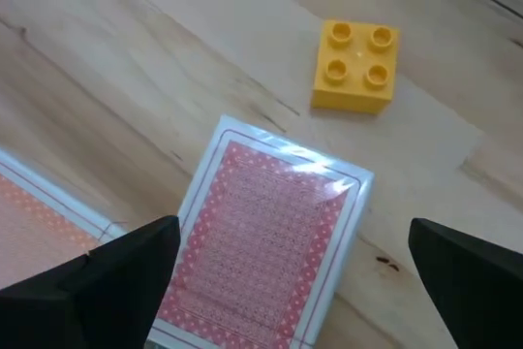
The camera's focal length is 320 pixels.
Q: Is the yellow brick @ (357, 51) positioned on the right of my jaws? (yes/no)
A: yes
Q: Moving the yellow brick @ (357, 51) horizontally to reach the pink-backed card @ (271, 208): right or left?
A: left
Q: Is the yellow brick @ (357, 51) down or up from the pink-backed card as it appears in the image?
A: up
